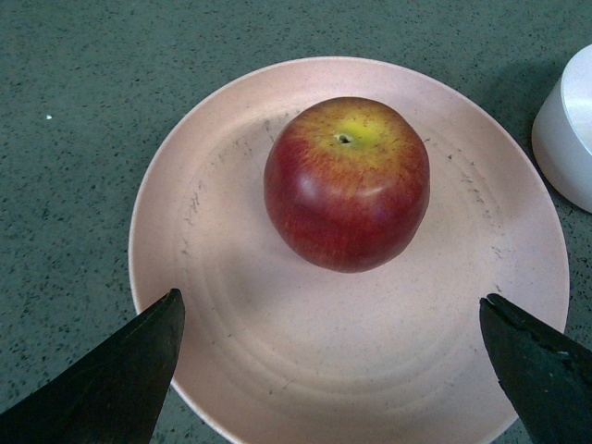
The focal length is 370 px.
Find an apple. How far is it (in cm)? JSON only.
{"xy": [346, 176], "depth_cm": 14.5}
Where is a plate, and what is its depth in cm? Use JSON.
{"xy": [301, 351], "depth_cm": 18.4}
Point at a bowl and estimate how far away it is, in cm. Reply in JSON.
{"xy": [561, 129], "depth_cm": 20.7}
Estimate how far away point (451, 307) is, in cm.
19.7
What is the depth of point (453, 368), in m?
0.183
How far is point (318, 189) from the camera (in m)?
0.147
